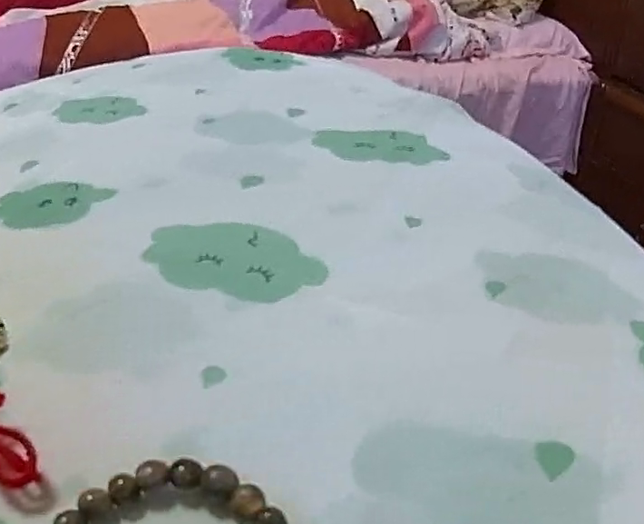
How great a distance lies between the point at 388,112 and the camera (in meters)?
0.336

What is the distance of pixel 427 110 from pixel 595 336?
8.14 inches

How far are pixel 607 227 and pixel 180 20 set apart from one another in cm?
89.6

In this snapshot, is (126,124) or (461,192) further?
(126,124)

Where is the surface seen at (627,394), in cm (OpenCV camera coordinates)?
(9.8, 3.6, 15.5)

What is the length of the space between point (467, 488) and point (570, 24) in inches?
62.84

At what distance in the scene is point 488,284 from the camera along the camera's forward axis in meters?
0.202

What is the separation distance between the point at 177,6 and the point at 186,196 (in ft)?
2.866

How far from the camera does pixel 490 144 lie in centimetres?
30.7

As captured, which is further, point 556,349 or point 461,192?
point 461,192

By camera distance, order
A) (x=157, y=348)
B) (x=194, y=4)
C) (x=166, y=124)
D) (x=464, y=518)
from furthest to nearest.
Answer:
1. (x=194, y=4)
2. (x=166, y=124)
3. (x=157, y=348)
4. (x=464, y=518)

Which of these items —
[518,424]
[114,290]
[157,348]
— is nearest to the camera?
[518,424]

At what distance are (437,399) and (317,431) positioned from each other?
0.037 m

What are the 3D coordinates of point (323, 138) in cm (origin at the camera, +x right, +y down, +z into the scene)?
(0.1, -6.8, 30.0)

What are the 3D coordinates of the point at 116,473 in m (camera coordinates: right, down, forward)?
(-0.054, 0.053, 0.130)

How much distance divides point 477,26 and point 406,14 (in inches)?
9.50

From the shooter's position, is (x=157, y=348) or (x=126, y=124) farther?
(x=126, y=124)

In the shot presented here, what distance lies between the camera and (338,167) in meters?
0.273

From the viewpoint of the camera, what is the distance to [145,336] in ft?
0.570

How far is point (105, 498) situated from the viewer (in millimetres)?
120

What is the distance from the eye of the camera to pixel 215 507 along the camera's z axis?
12.4cm

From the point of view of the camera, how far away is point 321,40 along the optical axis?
1039mm

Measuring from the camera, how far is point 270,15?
3.394ft
